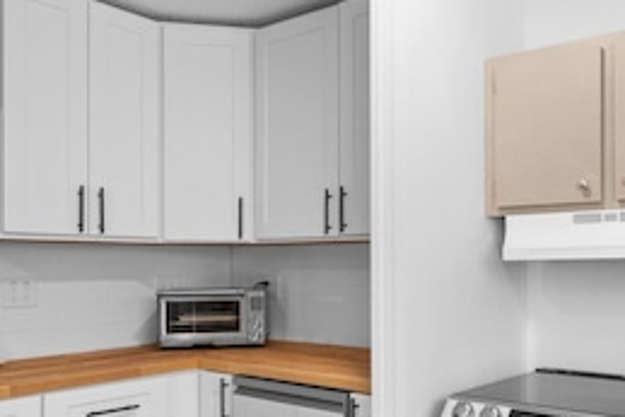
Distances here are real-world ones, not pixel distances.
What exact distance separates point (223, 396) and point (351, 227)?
33.7 inches

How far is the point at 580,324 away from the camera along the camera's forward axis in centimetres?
244

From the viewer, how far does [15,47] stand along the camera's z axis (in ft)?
9.82

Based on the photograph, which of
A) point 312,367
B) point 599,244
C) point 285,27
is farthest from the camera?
point 285,27

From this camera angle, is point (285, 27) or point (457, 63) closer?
point (457, 63)

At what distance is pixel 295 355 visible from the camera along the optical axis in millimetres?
3091

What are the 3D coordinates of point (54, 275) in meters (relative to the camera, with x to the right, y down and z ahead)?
(-1.09, 0.31, 3.39)

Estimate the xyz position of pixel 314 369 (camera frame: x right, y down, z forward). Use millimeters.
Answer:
(25, 605, 2610)

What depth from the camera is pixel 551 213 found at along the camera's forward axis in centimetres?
223

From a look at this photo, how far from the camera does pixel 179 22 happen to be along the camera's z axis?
3.51 m

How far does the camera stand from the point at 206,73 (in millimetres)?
3424

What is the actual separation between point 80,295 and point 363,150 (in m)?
1.51

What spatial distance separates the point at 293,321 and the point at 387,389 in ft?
4.94

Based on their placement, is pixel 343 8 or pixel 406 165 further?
pixel 343 8

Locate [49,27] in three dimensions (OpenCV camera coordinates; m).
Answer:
(-0.98, -0.70, 3.09)

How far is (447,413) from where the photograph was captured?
205 cm

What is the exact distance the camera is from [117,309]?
357 cm

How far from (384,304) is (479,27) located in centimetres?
106

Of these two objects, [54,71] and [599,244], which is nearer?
[599,244]

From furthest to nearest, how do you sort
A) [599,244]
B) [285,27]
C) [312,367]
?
[285,27] > [312,367] > [599,244]

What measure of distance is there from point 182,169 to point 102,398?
107cm

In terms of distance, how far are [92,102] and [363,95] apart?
1135mm

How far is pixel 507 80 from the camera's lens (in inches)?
93.4
